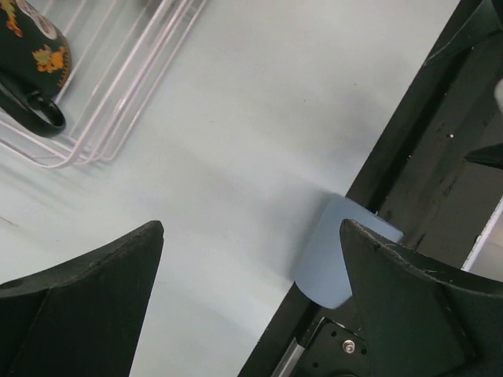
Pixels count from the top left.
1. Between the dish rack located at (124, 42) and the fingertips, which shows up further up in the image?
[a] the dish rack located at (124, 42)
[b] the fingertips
[a] the dish rack located at (124, 42)
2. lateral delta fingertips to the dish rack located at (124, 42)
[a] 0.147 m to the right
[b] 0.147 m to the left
[b] 0.147 m to the left
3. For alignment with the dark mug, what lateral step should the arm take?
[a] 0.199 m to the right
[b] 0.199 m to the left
[b] 0.199 m to the left
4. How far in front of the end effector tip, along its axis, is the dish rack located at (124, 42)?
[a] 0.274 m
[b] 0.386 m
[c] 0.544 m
[a] 0.274 m
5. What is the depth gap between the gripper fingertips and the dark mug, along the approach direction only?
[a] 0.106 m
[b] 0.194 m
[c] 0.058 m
[b] 0.194 m
